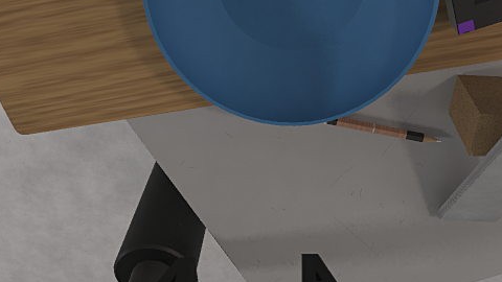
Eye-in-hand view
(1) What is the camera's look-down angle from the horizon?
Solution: about 57 deg
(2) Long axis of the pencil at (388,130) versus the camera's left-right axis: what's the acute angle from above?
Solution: about 10 deg
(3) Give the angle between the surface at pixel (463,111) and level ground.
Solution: about 90 deg
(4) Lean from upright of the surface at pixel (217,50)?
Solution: about 54 deg
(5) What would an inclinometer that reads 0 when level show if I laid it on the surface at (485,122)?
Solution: about 0 deg
